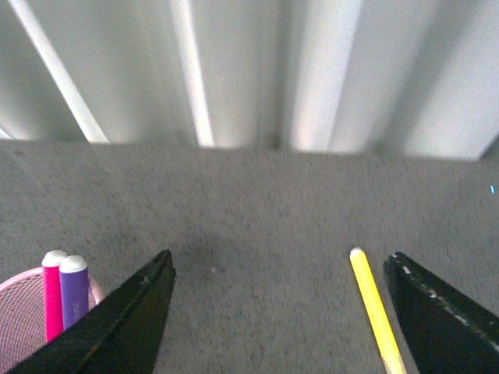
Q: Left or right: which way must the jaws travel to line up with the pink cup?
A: left
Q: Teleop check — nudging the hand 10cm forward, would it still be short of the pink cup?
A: no
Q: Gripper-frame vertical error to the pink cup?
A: down: 10.1cm
